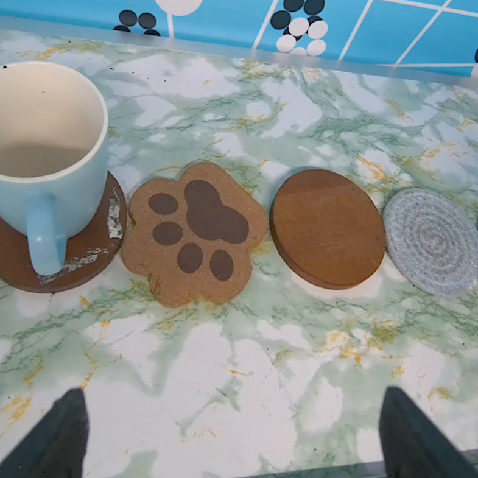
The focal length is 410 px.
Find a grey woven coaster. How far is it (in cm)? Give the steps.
Pixel: (432, 239)
Edges: (426, 189), (441, 296)
Span in the image = sqrt((441 - 426)**2 + (296 - 189)**2) = 108 px
Physical span ~ 10.5 cm
Depth = focal length * physical span / span in the image = 410 * 10.5 / 108 = 39.9 cm
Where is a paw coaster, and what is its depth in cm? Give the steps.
Pixel: (195, 234)
Edges: (141, 185), (244, 288)
Span in the image = sqrt((244 - 141)**2 + (288 - 185)**2) = 146 px
Physical span ~ 12.3 cm
Depth = focal length * physical span / span in the image = 410 * 12.3 / 146 = 34.5 cm
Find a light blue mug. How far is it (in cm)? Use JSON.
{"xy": [32, 146], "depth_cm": 29.6}
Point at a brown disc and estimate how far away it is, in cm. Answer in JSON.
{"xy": [7, 259], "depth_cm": 30.6}
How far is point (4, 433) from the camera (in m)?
0.262
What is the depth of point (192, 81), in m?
0.449
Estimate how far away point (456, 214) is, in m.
0.422
